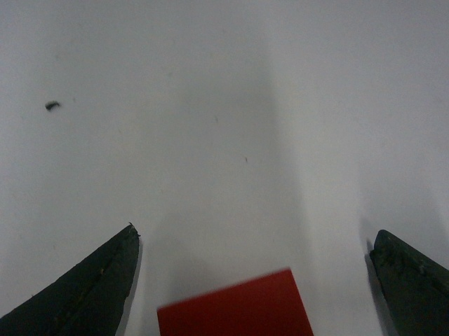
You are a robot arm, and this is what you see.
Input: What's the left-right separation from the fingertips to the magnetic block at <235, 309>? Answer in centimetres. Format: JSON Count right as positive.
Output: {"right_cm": -0.7}
